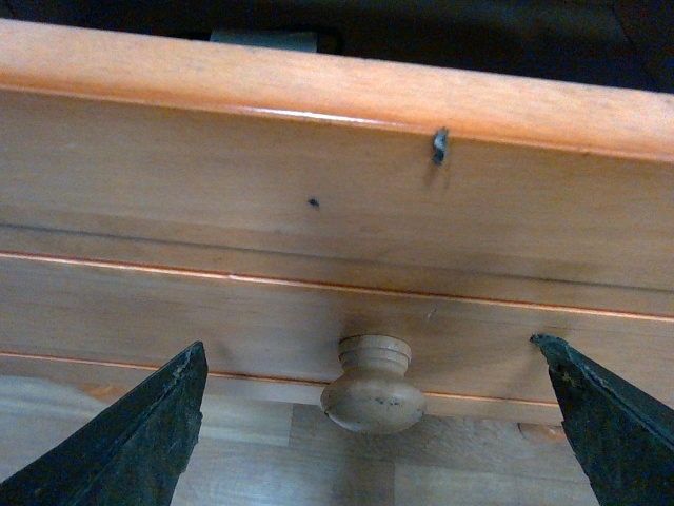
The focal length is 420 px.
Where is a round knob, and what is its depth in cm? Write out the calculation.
Pixel: (375, 386)
Opposite edges: (373, 334), (373, 433)
Span in pixels = 433 - 334 = 99 px
Real span: about 2.3 cm
Distance from the camera = focal length * real span / span in pixels = 420 * 2.3 / 99 = 9.8 cm
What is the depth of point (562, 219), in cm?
6.4
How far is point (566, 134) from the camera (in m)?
0.06
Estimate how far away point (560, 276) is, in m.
0.08
